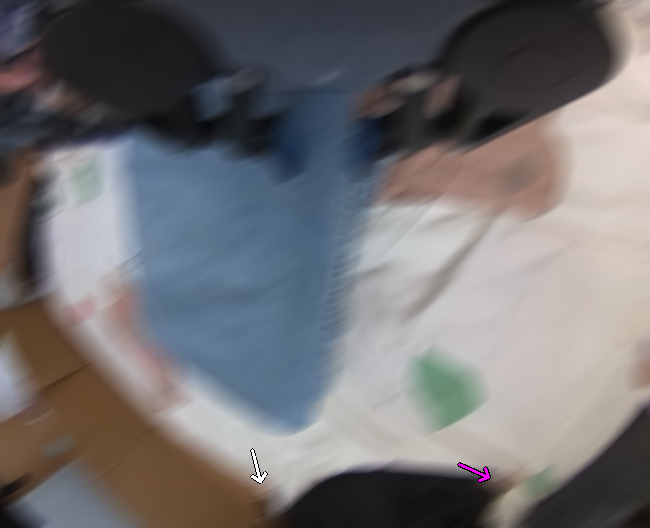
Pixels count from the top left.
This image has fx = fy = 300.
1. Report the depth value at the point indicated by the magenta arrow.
Approx. 0.21 metres
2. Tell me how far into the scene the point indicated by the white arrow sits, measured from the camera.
Approx. 0.36 metres
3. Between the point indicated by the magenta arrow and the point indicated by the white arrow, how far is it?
Approx. 0.34 metres
